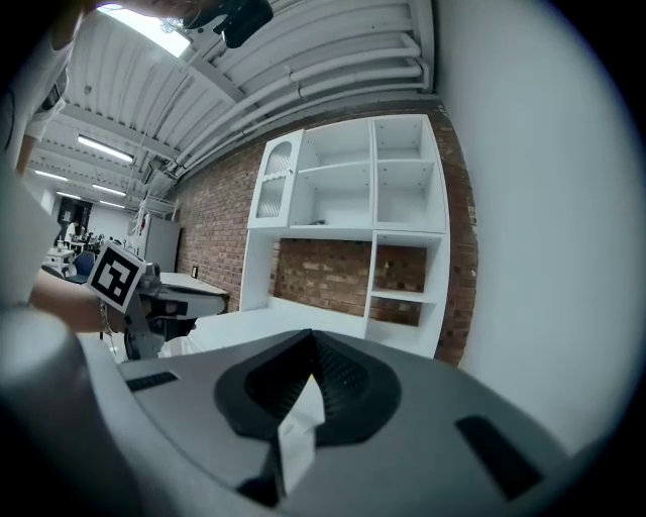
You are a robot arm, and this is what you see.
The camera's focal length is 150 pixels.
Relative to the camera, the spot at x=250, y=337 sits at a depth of fifty-six centimetres.
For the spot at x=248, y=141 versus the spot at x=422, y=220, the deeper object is the spot at x=248, y=141.
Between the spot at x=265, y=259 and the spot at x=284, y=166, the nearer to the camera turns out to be the spot at x=284, y=166.
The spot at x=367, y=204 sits eighty-three centimetres from the camera.
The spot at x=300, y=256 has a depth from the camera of one hundred four centimetres.
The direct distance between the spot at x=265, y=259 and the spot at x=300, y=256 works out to twenty-three centimetres.
